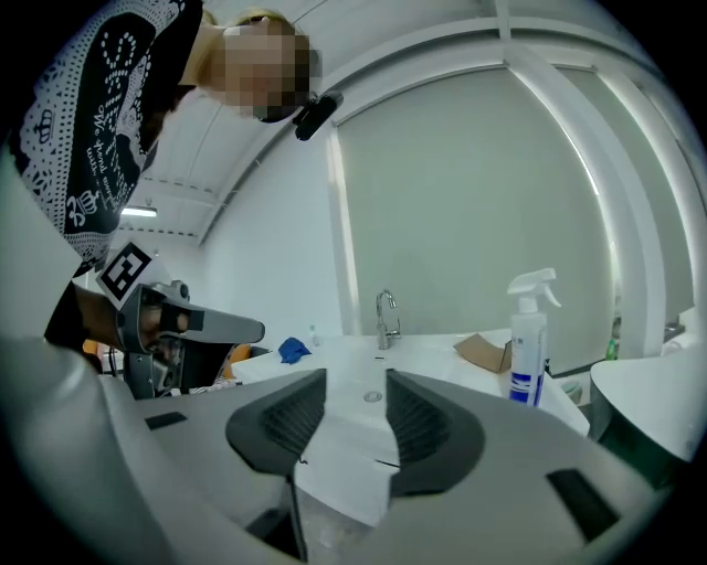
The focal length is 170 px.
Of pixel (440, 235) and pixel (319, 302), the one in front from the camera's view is pixel (440, 235).
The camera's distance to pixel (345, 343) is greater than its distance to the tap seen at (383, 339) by 5.4 in.
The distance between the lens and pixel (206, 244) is 108.5 in.
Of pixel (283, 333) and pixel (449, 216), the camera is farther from pixel (283, 333).
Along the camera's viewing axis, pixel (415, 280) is 33.3 in out.
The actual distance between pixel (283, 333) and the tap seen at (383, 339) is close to 33.4 in.
